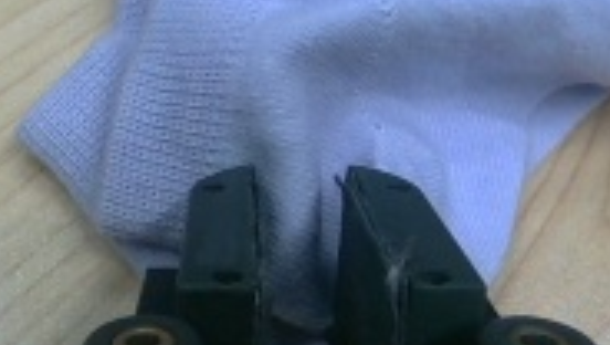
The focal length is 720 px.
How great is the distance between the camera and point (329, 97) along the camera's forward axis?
0.100 meters

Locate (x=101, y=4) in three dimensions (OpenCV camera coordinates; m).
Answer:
(-0.038, -0.031, 0.132)

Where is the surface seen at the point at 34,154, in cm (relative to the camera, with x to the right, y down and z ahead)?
(-4.4, -0.3, 11.3)

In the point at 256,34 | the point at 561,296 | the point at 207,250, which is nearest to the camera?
the point at 207,250

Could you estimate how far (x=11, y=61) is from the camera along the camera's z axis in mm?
123

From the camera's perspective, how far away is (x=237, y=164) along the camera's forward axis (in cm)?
9.5

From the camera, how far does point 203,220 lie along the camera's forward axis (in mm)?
80

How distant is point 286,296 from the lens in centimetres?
9.3

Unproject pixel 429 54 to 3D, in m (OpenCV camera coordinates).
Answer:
(0.017, -0.016, 0.105)

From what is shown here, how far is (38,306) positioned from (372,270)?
0.055 meters

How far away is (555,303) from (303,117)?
0.053 m

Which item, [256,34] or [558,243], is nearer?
[256,34]

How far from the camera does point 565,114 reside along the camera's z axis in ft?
0.438

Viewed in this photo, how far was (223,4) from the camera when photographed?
100 mm

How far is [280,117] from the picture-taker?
93 mm

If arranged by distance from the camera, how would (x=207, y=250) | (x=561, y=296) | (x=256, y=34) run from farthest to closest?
(x=561, y=296) → (x=256, y=34) → (x=207, y=250)

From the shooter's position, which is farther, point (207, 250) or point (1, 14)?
point (1, 14)

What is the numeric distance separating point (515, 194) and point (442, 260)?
0.142 feet

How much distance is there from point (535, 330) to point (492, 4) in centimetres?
5.1

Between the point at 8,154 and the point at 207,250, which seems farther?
the point at 8,154

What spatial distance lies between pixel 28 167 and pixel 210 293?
0.194 feet

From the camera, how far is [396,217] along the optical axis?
83mm
